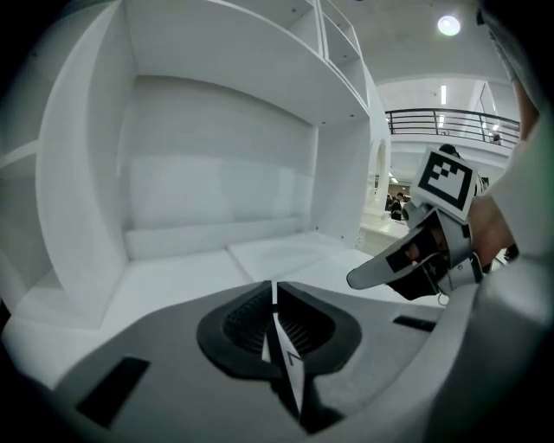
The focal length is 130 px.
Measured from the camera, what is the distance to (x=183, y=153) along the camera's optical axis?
0.292 metres

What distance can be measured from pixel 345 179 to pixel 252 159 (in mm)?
362

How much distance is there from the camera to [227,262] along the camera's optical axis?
1.058 feet

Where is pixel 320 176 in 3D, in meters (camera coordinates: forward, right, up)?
(0.564, 0.203, 0.201)

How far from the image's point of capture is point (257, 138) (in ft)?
1.321

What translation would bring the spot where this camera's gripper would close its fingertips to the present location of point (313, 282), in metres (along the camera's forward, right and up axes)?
(0.164, 0.077, -0.089)

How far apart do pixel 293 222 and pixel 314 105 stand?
46.1cm

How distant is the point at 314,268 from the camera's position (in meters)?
0.330

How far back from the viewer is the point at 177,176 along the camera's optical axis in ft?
0.984

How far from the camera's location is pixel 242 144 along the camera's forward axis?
0.382 meters

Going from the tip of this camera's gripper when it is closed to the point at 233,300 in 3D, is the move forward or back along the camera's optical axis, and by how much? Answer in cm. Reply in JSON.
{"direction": "back", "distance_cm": 3.8}

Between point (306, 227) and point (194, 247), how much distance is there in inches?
18.70

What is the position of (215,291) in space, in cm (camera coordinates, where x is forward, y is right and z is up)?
(22.1, -11.8, -13.8)

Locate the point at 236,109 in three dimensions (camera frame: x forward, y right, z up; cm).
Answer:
(33.4, -12.6, 35.3)

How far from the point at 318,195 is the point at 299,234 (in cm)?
20.4

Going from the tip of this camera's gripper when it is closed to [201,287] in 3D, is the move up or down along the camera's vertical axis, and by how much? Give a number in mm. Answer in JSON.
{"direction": "down", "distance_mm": 82}

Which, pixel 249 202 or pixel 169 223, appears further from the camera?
pixel 249 202

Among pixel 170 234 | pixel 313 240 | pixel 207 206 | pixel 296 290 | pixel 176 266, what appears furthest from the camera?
pixel 313 240

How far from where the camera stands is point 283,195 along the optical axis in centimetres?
52.3

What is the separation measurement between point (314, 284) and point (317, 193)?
0.429 metres

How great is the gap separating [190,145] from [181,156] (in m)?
0.038

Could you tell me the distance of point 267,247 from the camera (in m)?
0.403

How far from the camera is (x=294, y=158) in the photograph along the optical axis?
514 mm

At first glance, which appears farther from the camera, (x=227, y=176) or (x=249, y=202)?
(x=249, y=202)

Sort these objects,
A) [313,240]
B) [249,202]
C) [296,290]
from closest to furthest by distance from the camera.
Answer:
1. [296,290]
2. [249,202]
3. [313,240]

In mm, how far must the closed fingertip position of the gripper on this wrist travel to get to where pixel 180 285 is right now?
242

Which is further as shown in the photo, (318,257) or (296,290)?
(318,257)
